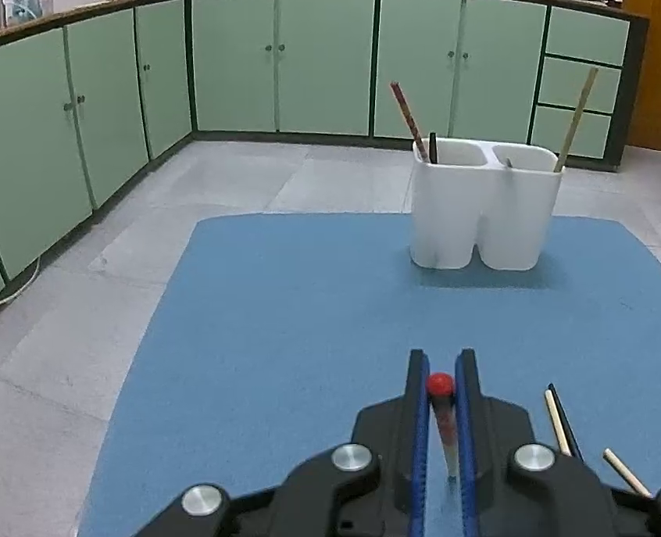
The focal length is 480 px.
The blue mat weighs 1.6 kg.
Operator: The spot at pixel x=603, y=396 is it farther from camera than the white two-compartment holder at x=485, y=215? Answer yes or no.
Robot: no
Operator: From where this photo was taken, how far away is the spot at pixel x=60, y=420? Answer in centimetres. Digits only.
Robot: 94.6
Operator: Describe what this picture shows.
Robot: A black gripper holds a thin stick with a red end over a blue mat, with a white two-part holder containing a few sticks, more sticks lying to the right, and green cabinets behind.
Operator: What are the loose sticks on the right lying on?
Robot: A blue mat
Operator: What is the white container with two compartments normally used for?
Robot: Holding pens, pencils or similar items
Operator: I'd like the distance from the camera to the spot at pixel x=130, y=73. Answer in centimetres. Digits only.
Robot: 174.9
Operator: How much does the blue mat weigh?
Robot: The blue mat weighs 1.6 kg.
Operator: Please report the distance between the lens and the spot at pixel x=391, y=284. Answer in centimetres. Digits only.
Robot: 48.3
